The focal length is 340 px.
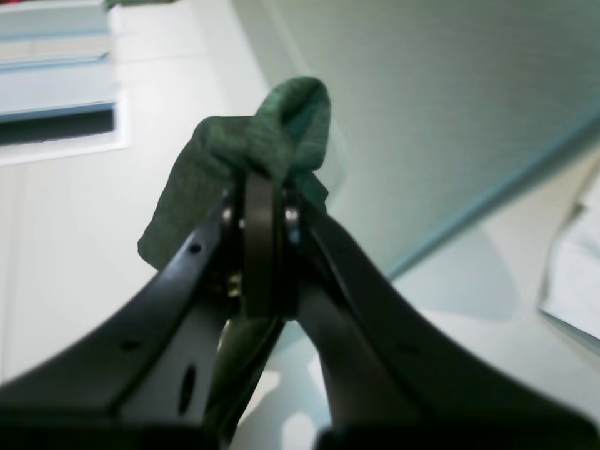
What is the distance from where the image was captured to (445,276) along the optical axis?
38.5cm

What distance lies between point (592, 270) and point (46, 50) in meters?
0.74

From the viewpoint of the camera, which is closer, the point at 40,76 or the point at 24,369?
the point at 24,369

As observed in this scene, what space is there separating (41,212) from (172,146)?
0.16m

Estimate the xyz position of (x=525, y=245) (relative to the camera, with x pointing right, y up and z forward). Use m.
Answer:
(0.261, -0.024, 0.424)

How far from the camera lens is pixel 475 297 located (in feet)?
1.25

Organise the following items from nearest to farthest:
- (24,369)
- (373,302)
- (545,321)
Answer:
(373,302) → (24,369) → (545,321)

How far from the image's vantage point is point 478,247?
1.348 ft

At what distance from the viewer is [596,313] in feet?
1.29

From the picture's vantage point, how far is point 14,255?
0.31 metres

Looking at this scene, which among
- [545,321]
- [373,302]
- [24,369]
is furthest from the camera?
[545,321]

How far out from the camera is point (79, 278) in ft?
1.02

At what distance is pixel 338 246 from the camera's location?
8.7 centimetres

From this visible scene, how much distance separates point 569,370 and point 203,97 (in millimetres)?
510

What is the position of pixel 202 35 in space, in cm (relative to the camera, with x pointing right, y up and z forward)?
(-14.8, 28.7, 50.6)

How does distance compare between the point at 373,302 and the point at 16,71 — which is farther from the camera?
the point at 16,71

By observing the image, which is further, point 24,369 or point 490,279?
point 490,279

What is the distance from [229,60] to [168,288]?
0.49 metres

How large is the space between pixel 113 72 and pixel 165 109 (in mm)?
100

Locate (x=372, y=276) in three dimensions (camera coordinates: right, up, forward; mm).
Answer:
(16, -11, 77)

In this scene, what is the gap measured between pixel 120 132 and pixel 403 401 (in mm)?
439

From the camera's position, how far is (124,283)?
31.6 cm

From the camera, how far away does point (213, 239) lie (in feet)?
0.28
